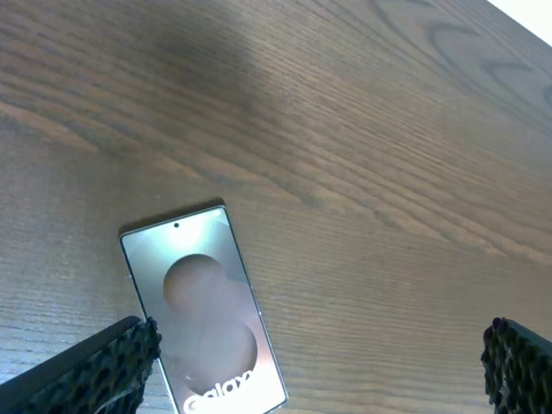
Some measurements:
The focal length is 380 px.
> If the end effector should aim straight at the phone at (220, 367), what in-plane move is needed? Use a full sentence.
Depth aside, aligning with the phone at (220, 367) needs a move of 7.4 cm left and 15.4 cm down.
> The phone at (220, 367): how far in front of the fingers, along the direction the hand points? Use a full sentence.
Counting only the direction the gripper points, the phone at (220, 367) is ahead of the jaw tips by 12.3 cm.
